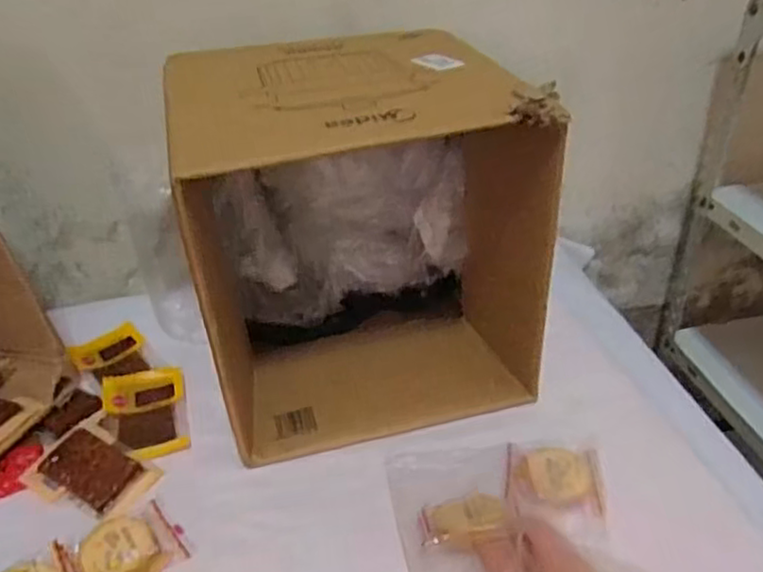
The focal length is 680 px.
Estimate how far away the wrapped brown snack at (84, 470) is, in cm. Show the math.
Edge pixels: (49, 447), (131, 506)
Physical size ≈ 8.1 cm
Size in pixels = √((131 - 49)² + (506 - 447)²) = 101 px
Depth = focal length · physical size / size in pixels = 680 · 8.1 / 101 = 54.5 cm
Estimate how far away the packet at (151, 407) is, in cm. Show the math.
Edge pixels: (145, 370), (145, 460)
Physical size ≈ 7.8 cm
Size in pixels = 460 - 370 = 90 px
Depth = focal length · physical size / size in pixels = 680 · 7.8 / 90 = 58.9 cm
